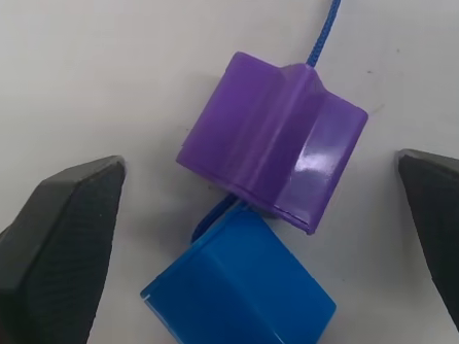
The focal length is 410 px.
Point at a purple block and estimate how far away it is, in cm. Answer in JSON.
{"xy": [272, 137], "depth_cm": 7.8}
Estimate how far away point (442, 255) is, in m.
0.080
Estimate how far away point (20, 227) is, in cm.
6.4
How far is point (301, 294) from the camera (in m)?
0.085
